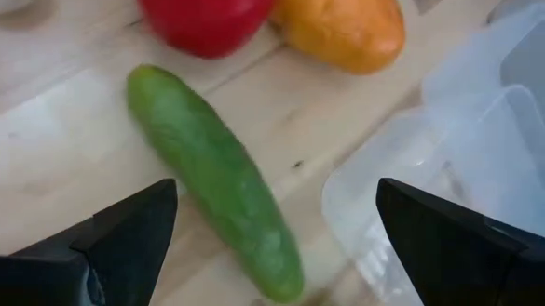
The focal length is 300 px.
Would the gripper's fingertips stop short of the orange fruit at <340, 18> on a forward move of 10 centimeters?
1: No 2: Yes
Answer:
1
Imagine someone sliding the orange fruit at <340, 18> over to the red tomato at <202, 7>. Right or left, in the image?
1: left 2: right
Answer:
1
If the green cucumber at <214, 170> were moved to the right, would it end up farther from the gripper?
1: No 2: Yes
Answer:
1
